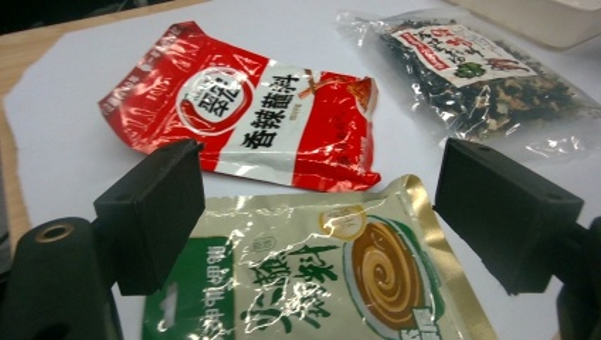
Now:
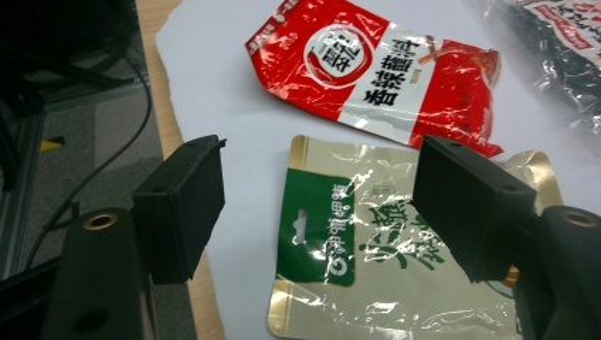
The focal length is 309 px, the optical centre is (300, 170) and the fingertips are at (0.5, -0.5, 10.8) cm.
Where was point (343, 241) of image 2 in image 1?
[221, 313]
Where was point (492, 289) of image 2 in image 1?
[378, 336]
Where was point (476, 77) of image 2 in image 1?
[352, 106]
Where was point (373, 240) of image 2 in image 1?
[255, 304]
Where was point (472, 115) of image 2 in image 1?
[350, 146]
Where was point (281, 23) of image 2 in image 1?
[147, 73]
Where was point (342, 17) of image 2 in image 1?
[218, 59]
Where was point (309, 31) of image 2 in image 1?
[182, 78]
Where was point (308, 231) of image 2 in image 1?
[179, 310]
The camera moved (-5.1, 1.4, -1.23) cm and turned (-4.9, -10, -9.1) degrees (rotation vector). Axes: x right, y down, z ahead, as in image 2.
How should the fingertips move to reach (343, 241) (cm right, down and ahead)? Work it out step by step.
Same point in image 1: (221, 313)
Lens distortion: small
Without the rotation = (221, 313) rotated by (4.9, 10, 9.1) degrees = (260, 269)
Disparity in x = 260 - 343 = -83 px
Pixels from centre = 260 - 300 = -40 px
Depth = (focal length * move right - pixels from centre * move ahead) / disparity = (309 * (-5.1) - (-40) * (-1.23)) / (-83) = (-1575.9 - 49.2) / (-83) = -1625.1 / (-83) = 19.6 cm
Right of the camera = (x - centre x) * depth / focal length = (343 - 300) * 19.6 / 309 = 2.7 cm
Down from the camera = (y - centre y) * depth / focal length = (241 - 170) * 19.6 / 309 = 4.5 cm
From the fingertips = (right, down, depth) - fingertips = (2.7, 4.5, 19.6) - (0.5, -0.5, 10.8) = (2.2, 5.0, 8.8) cm
Between the fingers? no
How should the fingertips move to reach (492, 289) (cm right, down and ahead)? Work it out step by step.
Same point in image 1: (378, 336)
Lens distortion: small
Without the rotation = (378, 336) rotated by (4.9, 10, 9.1) degrees = (407, 325)
Disparity in x = 407 - 492 = -85 px
Pixels from centre = 407 - 300 = 107 px
Depth = (focal length * move right - pixels from centre * move ahead) / disparity = (309 * (-5.1) - 107 * (-1.23)) / (-85) = (-1575.9 - (-131.61)) / (-85) = -1444.29 / (-85) = 17.0 cm
Right of the camera: about 10.7 cm
Down from the camera: about 6.7 cm
From the fingertips = (right, down, depth) - fingertips = (10.7, 6.7, 17.0) - (0.5, -0.5, 10.8) = (10.2, 7.2, 6.2) cm
Between the fingers? no
